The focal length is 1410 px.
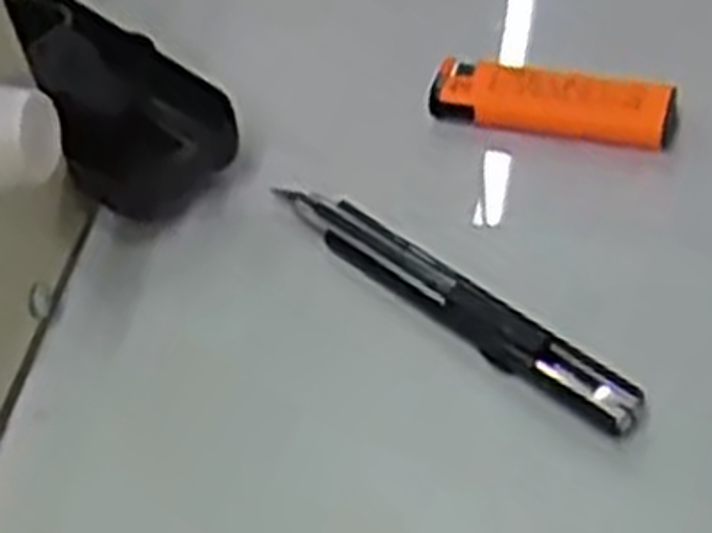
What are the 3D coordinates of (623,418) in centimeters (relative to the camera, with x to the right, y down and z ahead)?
(7.2, 4.1, 37.5)

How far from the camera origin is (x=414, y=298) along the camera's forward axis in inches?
16.40

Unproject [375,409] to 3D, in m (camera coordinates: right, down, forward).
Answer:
(0.006, 0.040, 0.399)

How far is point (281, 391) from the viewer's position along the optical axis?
1.323 feet

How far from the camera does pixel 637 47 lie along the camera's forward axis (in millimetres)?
718

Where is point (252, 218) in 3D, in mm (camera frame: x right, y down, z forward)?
(-31, -15, 448)

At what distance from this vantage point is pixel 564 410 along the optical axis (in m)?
0.386

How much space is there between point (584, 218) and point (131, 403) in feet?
0.507

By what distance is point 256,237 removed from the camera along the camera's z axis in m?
0.441

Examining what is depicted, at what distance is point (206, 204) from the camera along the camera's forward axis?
0.458 meters

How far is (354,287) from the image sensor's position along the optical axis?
0.423 m

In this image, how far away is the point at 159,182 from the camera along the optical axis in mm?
463

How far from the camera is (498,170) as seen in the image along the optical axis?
1.526 feet

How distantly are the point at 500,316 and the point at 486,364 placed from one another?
0.56 inches
